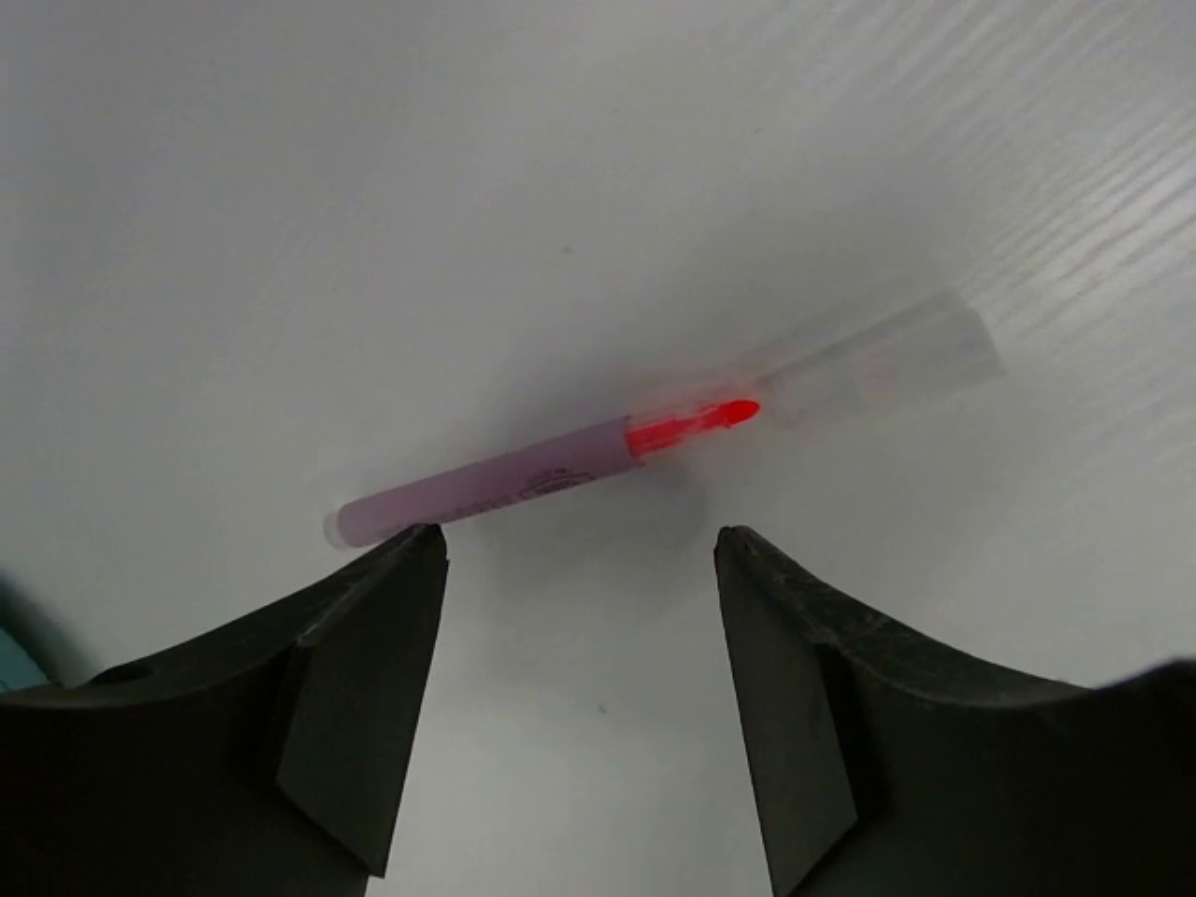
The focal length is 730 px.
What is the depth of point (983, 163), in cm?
11.4
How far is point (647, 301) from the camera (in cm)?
13.6
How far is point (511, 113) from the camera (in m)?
0.12
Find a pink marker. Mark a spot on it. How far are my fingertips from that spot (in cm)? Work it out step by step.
Where the fingertips would meet: pixel (574, 539), depth ≈ 14.9 cm
Pink marker: pixel (617, 447), depth ≈ 14.9 cm
Forward = object depth - fingertip depth = 14.9 - 14.9 = 0.0 cm
Right of the fingertips ≈ 0.9 cm
Down from the fingertips ≈ -1.9 cm
Distance = sqrt(forward^2 + right^2 + down^2) = sqrt(0.0^2 + 0.9^2 + (-1.9)^2) = 2.1 cm
